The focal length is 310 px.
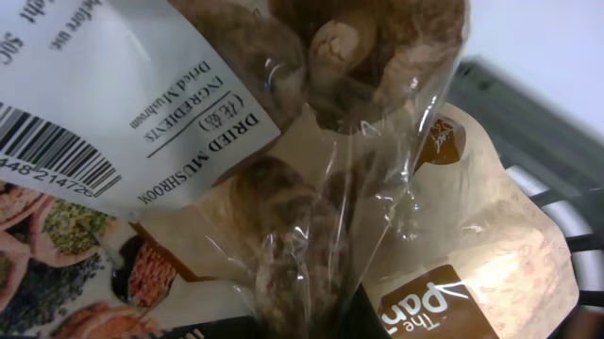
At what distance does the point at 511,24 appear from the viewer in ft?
0.770

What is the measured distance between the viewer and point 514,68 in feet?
0.825

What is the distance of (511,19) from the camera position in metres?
0.233

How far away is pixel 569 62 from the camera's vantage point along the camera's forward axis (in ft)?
0.753

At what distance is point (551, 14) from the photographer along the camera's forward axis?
219 millimetres

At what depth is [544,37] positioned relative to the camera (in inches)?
9.04

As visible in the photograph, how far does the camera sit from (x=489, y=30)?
0.245 metres

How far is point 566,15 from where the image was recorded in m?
0.215
